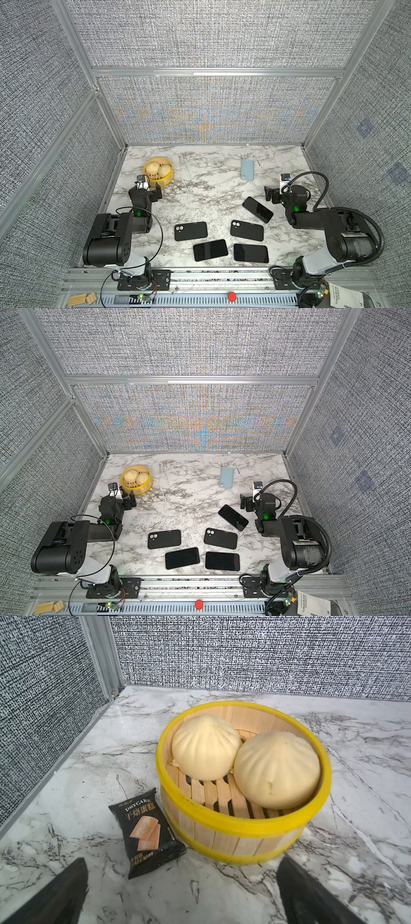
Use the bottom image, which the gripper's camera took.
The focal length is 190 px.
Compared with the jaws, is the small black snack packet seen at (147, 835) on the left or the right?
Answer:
The small black snack packet seen at (147, 835)? left.
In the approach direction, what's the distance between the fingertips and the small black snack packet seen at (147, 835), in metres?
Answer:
Roughly 0.071 m ahead of the tips.
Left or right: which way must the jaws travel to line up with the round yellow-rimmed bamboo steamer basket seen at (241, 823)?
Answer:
From what I can see, right.
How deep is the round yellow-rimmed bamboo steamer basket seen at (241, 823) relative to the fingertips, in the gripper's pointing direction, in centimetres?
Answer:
The round yellow-rimmed bamboo steamer basket seen at (241, 823) is 4.3 cm ahead.
